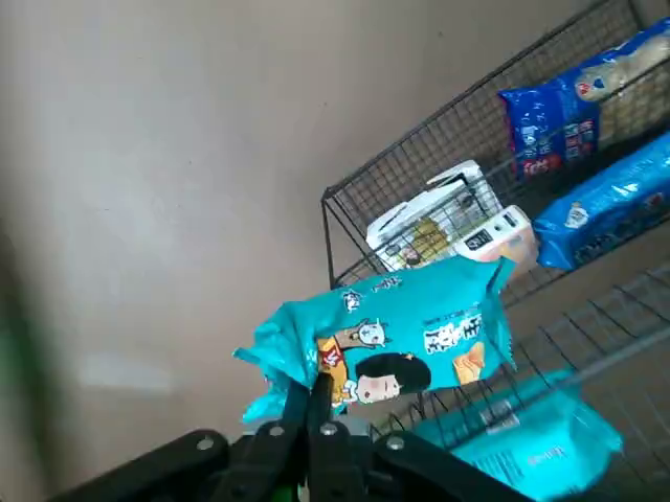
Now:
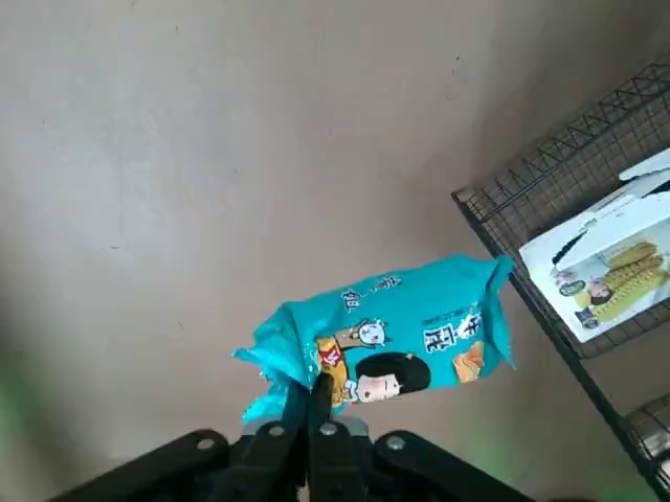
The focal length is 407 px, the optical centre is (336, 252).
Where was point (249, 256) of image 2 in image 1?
[194, 223]
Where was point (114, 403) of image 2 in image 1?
[87, 335]
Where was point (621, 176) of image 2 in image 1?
[428, 180]
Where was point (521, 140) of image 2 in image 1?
[368, 156]
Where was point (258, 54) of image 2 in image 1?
[207, 92]
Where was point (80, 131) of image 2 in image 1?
[94, 129]
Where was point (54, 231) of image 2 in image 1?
[67, 195]
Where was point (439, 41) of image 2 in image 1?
[314, 92]
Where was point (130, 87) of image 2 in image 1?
[129, 105]
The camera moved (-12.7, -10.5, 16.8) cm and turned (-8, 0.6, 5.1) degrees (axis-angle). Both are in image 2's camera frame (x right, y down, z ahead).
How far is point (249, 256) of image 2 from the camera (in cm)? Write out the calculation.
Same point in image 1: (194, 223)
Lens distortion: small
With the camera's turn undone = (194, 223) rotated by (8, -0.6, -5.1) degrees = (182, 178)
Shift in y = 178 - 256 = -78 px
Pixels from centre = 178 - 252 = -74 px
Depth = (focal length * move down - pixels from centre * move ahead) / shift = (407 * (-10.5) - (-74) * 16.8) / (-78) = (-4273.5 - (-1243.2)) / (-78) = -3030.3 / (-78) = 38.9 cm
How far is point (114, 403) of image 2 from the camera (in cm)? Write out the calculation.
Same point in image 1: (87, 335)
Lens distortion: small
With the camera's turn undone = (87, 335) rotated by (8, -0.6, -5.1) degrees = (92, 299)
Shift in y = 299 - 403 = -104 px
Pixels from centre = 299 - 252 = 47 px
Depth = (focal length * move down - pixels from centre * move ahead) / shift = (407 * (-10.5) - 47 * 16.8) / (-104) = (-4273.5 - 789.6) / (-104) = -5063.1 / (-104) = 48.7 cm
